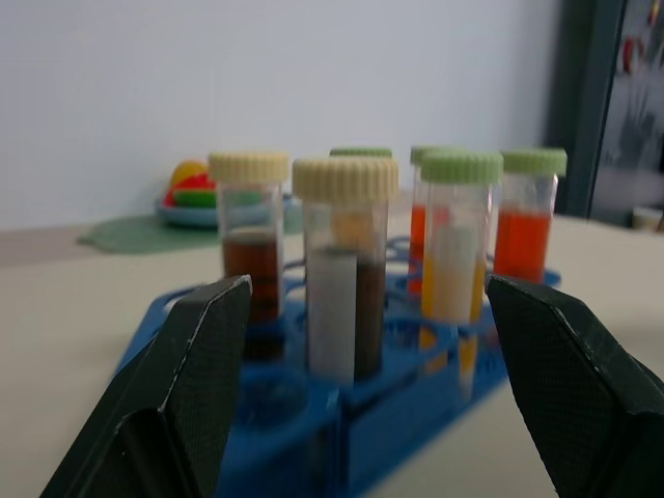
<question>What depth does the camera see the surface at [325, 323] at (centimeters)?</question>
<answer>13.5 cm.</answer>
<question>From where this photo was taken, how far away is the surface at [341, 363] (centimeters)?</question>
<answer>13.8 cm.</answer>
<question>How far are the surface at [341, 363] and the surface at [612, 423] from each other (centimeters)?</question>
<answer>8.8 cm.</answer>
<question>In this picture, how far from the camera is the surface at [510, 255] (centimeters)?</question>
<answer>23.5 cm.</answer>
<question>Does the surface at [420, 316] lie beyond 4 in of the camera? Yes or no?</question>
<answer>Yes.</answer>
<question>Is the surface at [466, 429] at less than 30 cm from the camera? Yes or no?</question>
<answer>Yes.</answer>
